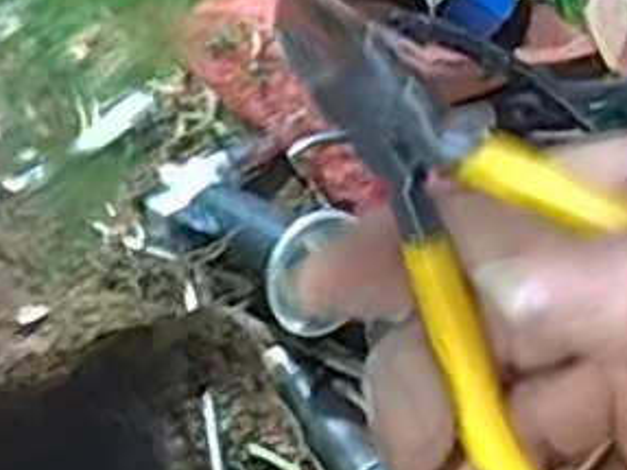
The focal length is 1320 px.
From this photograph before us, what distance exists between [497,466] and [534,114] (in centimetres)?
37.3

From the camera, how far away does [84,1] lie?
75.3 cm

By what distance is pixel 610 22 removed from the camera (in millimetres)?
646

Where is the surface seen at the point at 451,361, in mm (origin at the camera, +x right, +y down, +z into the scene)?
(26, 24, 253)

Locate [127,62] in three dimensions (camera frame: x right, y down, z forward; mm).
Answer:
(-98, -91, 692)

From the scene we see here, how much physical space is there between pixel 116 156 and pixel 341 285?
15.38 inches

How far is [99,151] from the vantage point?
2.080 ft

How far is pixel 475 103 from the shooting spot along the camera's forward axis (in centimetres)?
60.2

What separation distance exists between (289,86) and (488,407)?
39.5 cm

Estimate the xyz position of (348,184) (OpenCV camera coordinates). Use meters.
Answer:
(0.016, -0.023, 0.607)

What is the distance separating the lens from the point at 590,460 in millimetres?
271

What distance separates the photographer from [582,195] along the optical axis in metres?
0.236

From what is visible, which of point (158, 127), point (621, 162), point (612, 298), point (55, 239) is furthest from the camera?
point (158, 127)

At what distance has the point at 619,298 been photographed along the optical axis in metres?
0.207

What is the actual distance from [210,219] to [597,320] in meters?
0.391

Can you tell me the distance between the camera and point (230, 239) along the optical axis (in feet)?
1.904

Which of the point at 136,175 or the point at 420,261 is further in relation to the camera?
the point at 136,175

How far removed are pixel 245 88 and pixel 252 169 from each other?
0.046 metres

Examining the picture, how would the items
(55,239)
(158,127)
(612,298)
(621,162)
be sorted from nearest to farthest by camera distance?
(612,298) → (621,162) → (55,239) → (158,127)

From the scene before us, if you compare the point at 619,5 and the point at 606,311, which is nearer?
the point at 606,311

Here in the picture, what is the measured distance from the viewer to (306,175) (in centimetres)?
61.8

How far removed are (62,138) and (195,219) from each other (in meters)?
0.097
